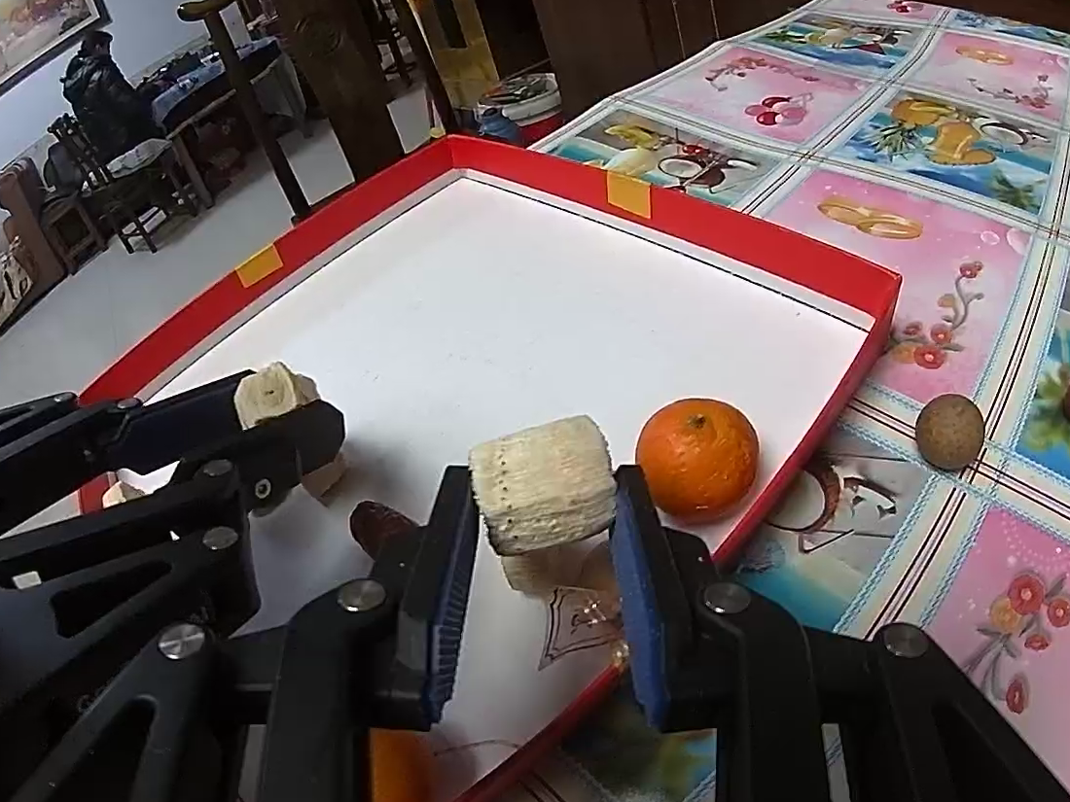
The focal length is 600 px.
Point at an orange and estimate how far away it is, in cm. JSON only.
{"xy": [694, 446], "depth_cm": 14.3}
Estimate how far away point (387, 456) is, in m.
0.20
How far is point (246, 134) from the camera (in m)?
3.51
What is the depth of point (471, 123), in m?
1.93
